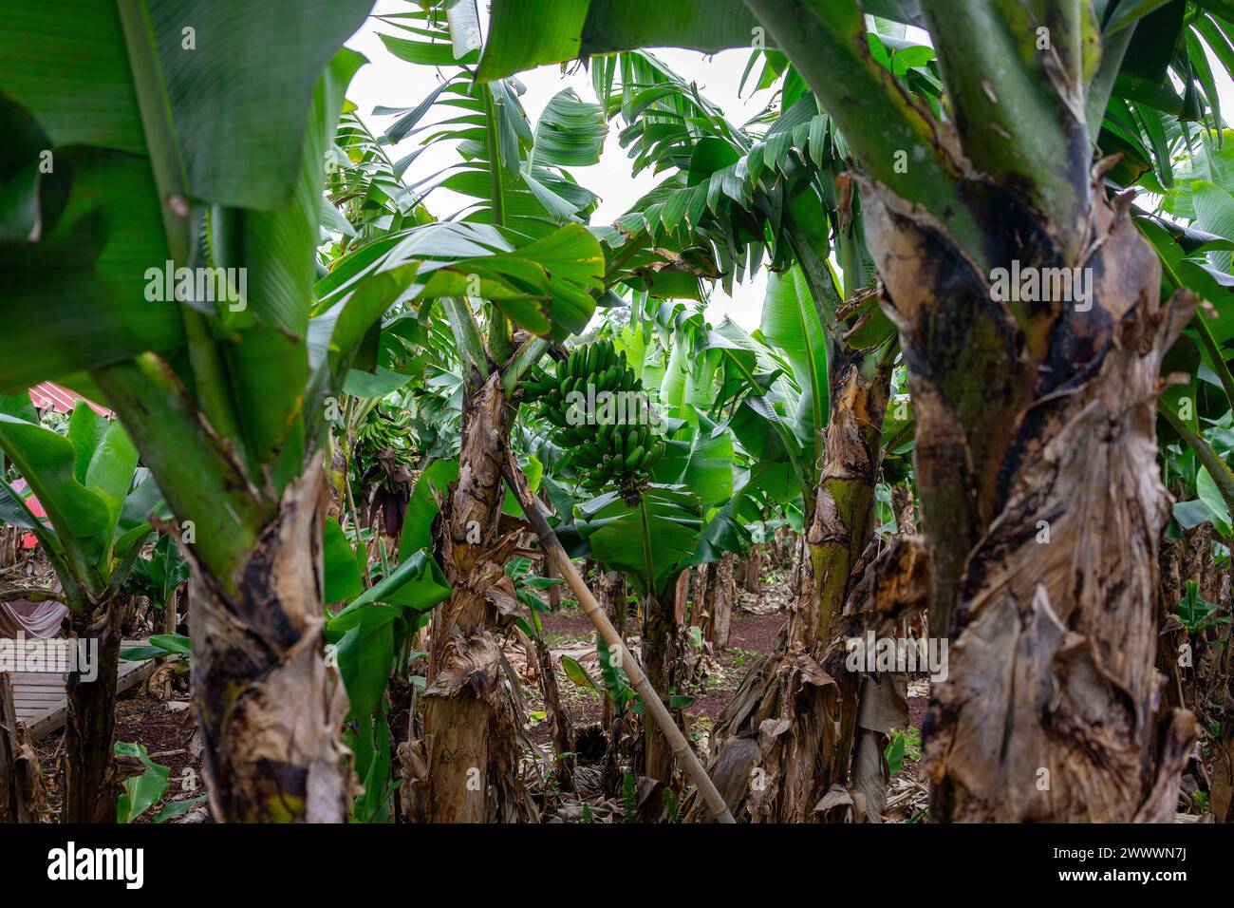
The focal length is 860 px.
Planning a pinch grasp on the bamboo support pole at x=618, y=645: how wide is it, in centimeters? 4.8 centimeters
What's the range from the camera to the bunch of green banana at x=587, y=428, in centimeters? 334.6 centimeters
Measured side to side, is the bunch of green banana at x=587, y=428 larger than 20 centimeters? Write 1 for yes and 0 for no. 1
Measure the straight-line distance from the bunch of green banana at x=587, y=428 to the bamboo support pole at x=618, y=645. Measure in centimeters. 91.8 centimeters
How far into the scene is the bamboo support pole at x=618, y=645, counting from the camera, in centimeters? 278.3 centimeters
